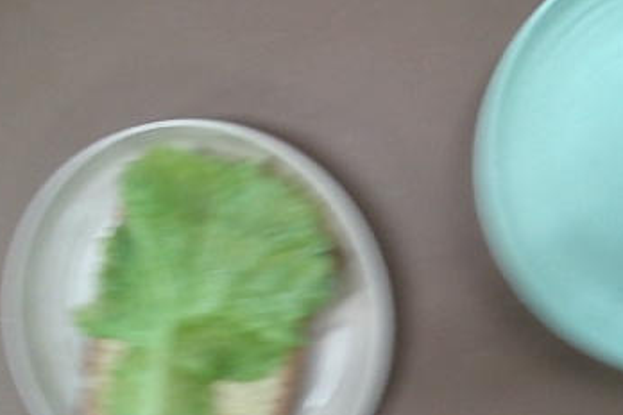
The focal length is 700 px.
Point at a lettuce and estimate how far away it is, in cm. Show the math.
Pixel: (215, 274)
Endpoints: (80, 310), (270, 372)
Size in the image = sqrt((270 - 80)^2 + (372 - 310)^2) = 200 px
True size: about 9.8 cm
Depth = focal length * true size / size in the image = 700 * 9.8 / 200 = 34.3 cm
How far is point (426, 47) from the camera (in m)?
0.344
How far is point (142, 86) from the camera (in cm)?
37.2
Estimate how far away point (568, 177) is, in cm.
32.9
